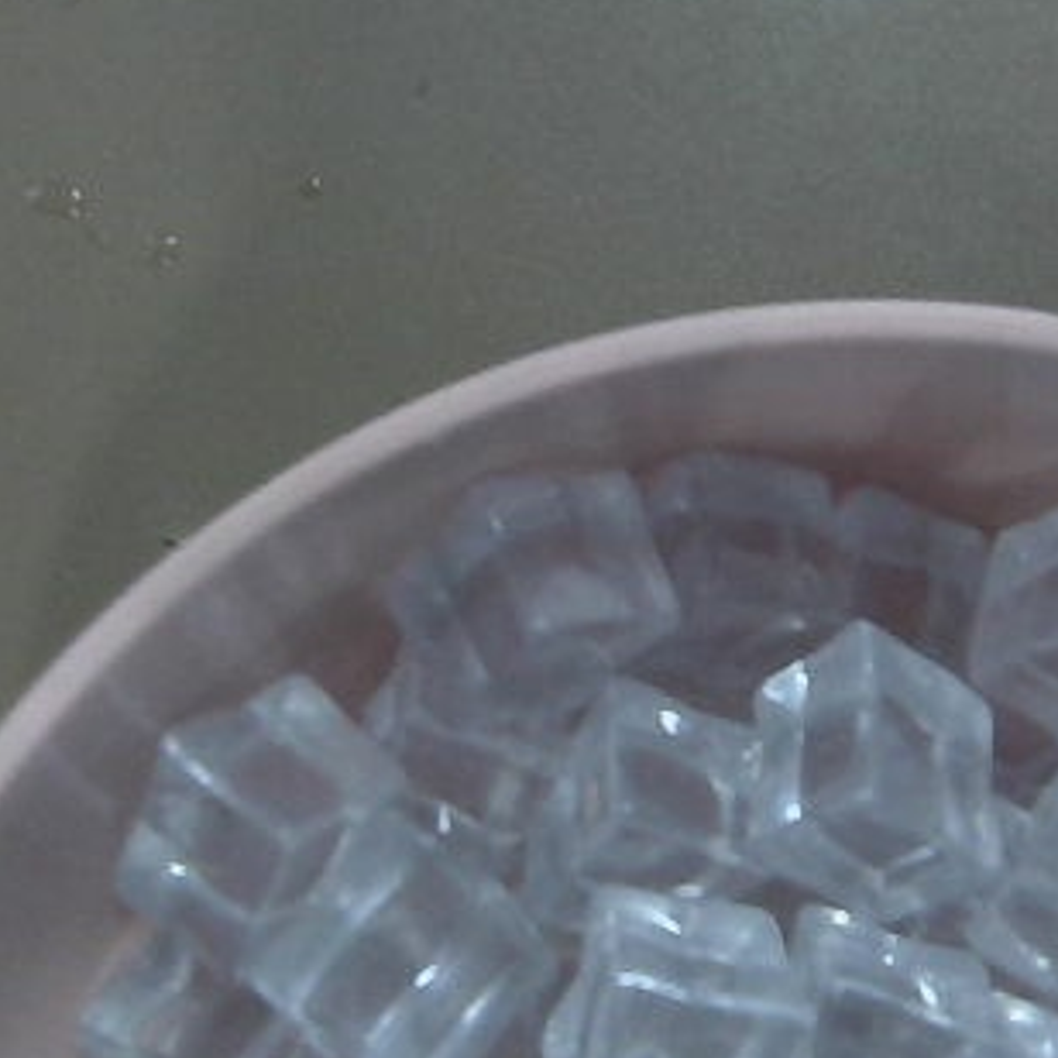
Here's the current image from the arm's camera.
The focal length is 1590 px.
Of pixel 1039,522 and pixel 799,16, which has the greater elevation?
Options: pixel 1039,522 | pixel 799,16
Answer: pixel 1039,522
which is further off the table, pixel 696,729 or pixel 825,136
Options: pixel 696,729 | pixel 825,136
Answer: pixel 696,729
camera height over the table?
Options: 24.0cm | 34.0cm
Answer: 24.0cm
